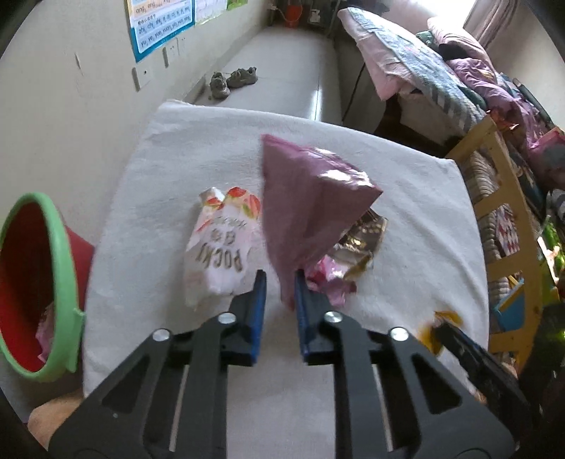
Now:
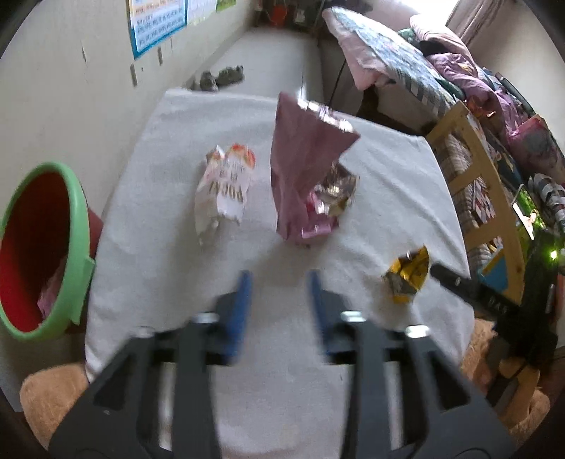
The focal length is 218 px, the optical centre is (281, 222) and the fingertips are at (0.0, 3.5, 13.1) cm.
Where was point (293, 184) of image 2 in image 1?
[296, 255]
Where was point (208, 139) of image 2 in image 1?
[205, 171]
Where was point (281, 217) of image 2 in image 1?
[285, 289]
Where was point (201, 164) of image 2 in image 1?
[195, 206]
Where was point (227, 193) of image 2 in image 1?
[221, 262]
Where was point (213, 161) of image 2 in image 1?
[207, 206]
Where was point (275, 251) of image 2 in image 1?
[280, 320]
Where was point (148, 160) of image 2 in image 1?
[135, 197]
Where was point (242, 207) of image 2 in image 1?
[241, 276]
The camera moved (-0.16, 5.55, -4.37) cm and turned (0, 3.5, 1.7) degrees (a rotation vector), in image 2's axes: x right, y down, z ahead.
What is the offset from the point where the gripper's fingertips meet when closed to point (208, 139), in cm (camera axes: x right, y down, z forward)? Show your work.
Match in image 1: (205, 171)
Lens distortion: too large to triangulate
Estimated depth ≈ 25.4 cm
Right of the camera ≈ -9.3 cm
Down from the camera ≈ -10.6 cm
Offset = (right, down, depth) − fingertips = (-9.3, -10.6, 25.4) − (0.0, 3.5, 13.1) = (-9.3, -14.1, 12.3) cm
If I closed now, would that point be between the fingertips? no
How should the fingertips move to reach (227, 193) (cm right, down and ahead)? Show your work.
Match in image 1: (221, 262)
Lens distortion: small
Corrected for the turn = (221, 262) rotated by (0, -3.5, -1.7) degrees = (208, 265)
Shift in y = 265 − 193 = 72 px
Pixels from centre = 265 − 222 = 43 px
Depth = (focal length × move down − pixels from centre × move ahead) ÷ shift = (218 × 5.55 − 43 × (-4.37)) ÷ 72 = (1209.9 − (-187.91)) ÷ 72 = 1397.81 ÷ 72 = 19.4 cm
Right of the camera ≈ -5.0 cm
Down from the camera ≈ -2.6 cm
Offset = (right, down, depth) − fingertips = (-5.0, -2.6, 19.4) − (0.0, 3.5, 13.1) = (-5.0, -6.1, 6.3) cm
If I closed now, would that point be between the fingertips? no
